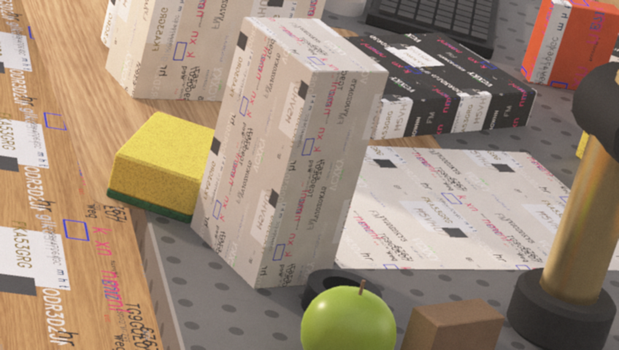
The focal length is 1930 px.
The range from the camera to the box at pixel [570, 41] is 1.87 m.
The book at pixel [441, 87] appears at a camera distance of 1.70 m.
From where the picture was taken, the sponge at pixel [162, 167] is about 1.39 m away.
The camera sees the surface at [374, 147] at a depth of 1.63 m.
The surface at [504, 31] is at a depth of 2.01 m.
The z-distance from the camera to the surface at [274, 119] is 1.31 m.
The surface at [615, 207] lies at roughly 1.33 m from the camera.
